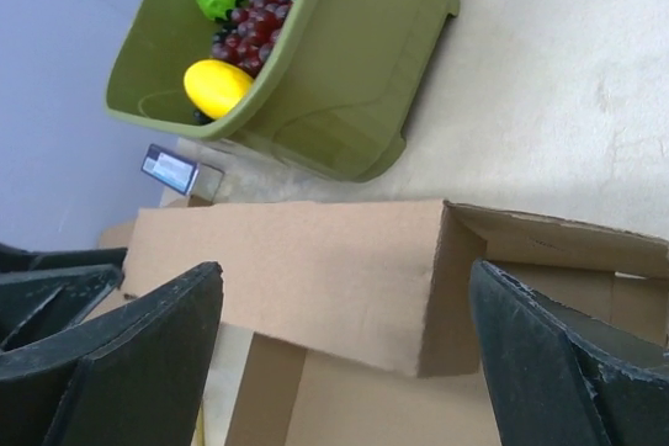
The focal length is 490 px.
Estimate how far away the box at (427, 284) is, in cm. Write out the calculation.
Real size ≈ 6.3 cm
Edges: (427, 201), (427, 376)
Size in the image = 376 - 201 = 175 px
Distance from the camera = focal length * real size / size in the image = 490 * 6.3 / 175 = 17.6 cm
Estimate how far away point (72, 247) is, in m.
0.70
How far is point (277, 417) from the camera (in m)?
0.42
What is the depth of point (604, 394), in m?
0.07
